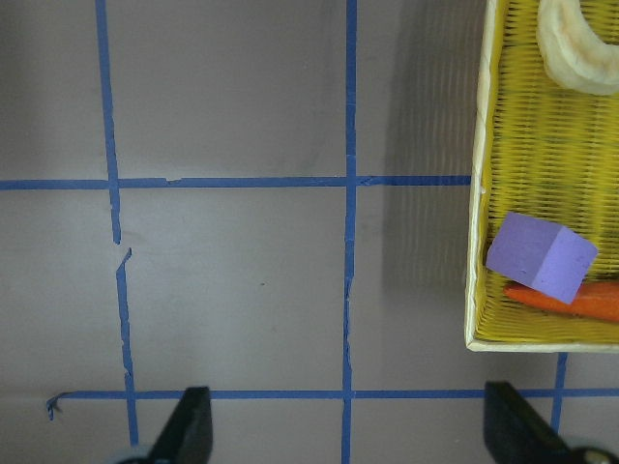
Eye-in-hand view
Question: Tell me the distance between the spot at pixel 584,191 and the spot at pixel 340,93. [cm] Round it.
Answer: roughly 26 centimetres

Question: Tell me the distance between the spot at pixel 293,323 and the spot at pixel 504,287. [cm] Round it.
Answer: roughly 22 centimetres

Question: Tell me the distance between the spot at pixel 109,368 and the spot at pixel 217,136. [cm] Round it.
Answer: roughly 28 centimetres

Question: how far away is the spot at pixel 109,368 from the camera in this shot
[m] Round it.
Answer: roughly 0.49 metres

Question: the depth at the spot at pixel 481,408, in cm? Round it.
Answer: roughly 50 centimetres

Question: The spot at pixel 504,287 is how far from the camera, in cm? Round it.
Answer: roughly 45 centimetres

